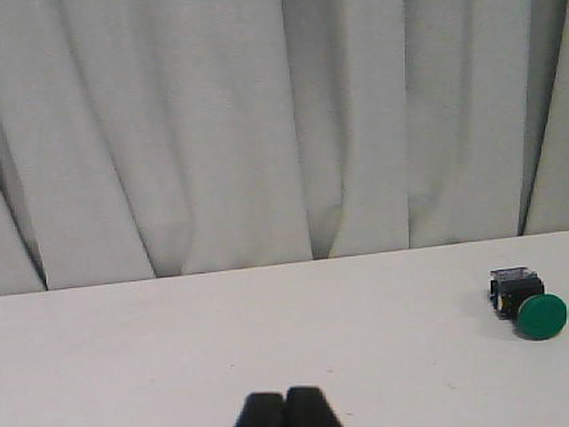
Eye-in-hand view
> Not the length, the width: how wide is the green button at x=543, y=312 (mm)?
approximately 36 millimetres
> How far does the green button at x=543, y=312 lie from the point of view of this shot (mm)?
approximately 503 millimetres
